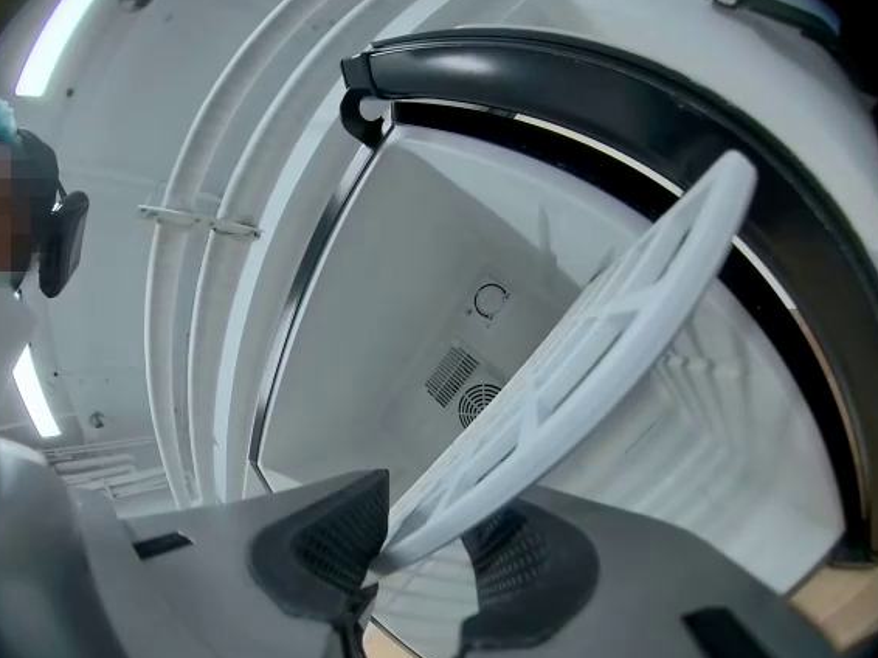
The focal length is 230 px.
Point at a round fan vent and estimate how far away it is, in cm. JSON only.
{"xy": [477, 398], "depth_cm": 30.5}
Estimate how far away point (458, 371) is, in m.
0.322
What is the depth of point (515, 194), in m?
0.102
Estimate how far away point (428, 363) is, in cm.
34.3
